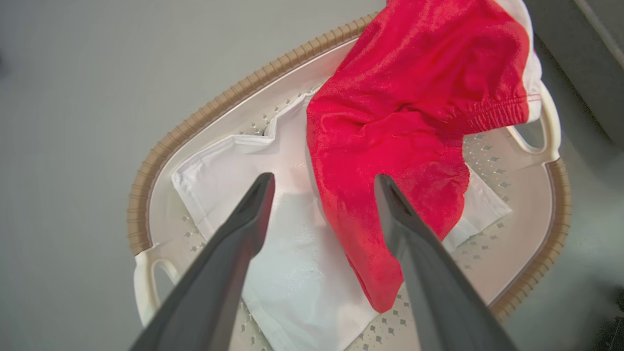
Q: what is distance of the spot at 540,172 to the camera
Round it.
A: Approx. 8 inches.
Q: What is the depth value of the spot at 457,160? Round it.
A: Approx. 9 inches.
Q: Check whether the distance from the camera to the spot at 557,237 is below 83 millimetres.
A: No.
